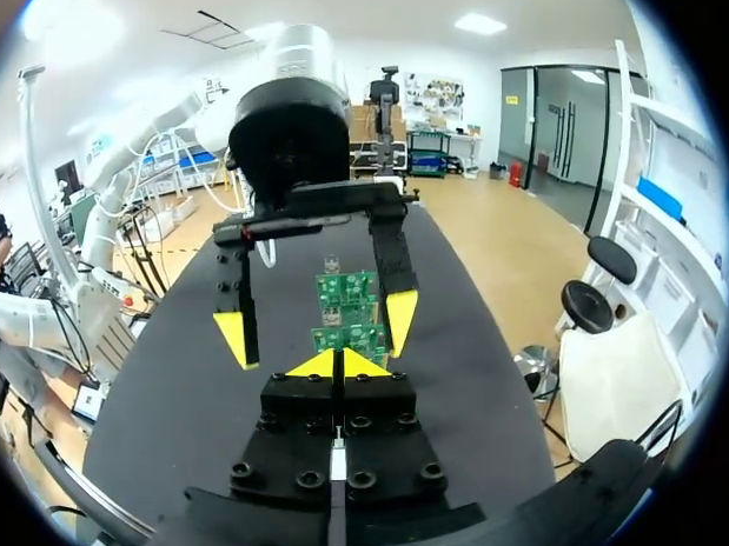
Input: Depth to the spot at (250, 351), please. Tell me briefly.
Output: 14.3 centimetres from the camera.
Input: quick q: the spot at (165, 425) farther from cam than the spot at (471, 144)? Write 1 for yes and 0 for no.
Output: 0
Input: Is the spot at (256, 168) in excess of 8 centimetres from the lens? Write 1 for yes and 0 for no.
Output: 1
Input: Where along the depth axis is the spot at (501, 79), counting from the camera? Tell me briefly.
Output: Around 312.5 centimetres.
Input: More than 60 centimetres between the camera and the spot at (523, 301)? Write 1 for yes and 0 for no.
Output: 1
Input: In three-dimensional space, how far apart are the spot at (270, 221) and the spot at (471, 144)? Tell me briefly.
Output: I get 465.9 centimetres.
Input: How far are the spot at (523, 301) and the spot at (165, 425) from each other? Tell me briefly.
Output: That's roughly 186.7 centimetres.
